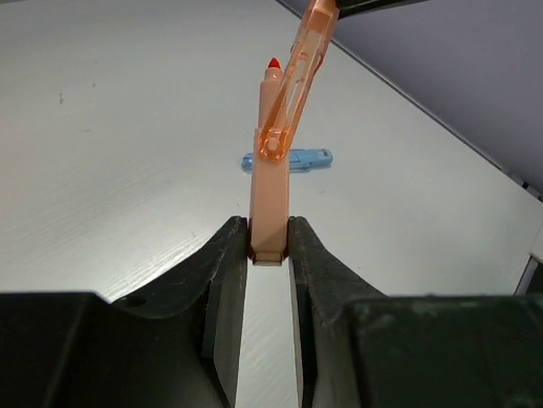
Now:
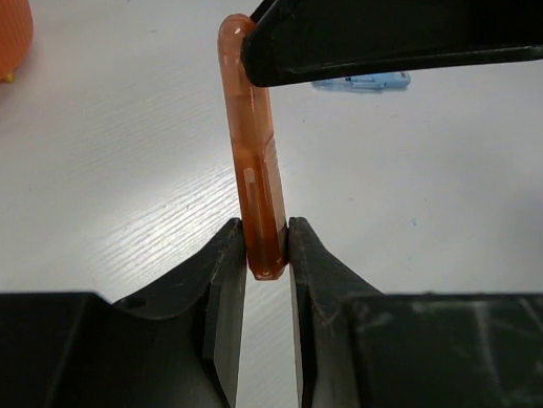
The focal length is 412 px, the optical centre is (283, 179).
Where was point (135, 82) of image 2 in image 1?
[68, 179]
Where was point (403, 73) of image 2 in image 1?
[325, 152]
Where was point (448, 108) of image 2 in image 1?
[369, 180]
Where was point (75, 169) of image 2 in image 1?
[3, 273]
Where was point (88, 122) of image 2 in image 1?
[18, 223]
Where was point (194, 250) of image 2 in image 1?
hidden
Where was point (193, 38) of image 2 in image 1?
[125, 133]
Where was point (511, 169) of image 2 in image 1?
[431, 230]
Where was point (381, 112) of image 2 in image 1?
[309, 189]
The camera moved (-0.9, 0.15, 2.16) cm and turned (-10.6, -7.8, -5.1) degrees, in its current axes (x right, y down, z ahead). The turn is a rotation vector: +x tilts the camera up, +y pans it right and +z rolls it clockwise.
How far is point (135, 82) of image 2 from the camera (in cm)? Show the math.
Match in image 1: (68, 179)
Lens distortion: small
With the camera's turn undone = (68, 179) rotated by (10.6, 7.8, 5.1) degrees = (136, 88)
Parallax in y = 88 − 82 = 6 px, too small to triangulate
Estimated depth ≈ 38.3 cm
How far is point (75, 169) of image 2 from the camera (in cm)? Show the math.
Match in image 1: (3, 273)
Lens distortion: small
With the camera's turn undone = (3, 273) rotated by (10.6, 7.8, 5.1) degrees = (79, 171)
Parallax in x = 79 − 75 = 4 px, too small to triangulate
Estimated depth ≈ 33.0 cm
